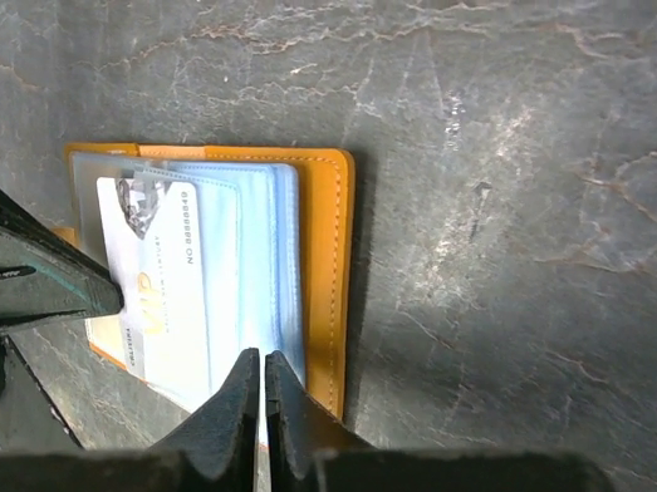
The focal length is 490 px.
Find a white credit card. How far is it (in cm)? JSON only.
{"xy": [148, 213], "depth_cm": 17.9}
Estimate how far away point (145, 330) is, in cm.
20.0
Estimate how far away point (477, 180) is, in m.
0.11
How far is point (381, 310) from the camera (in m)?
0.14
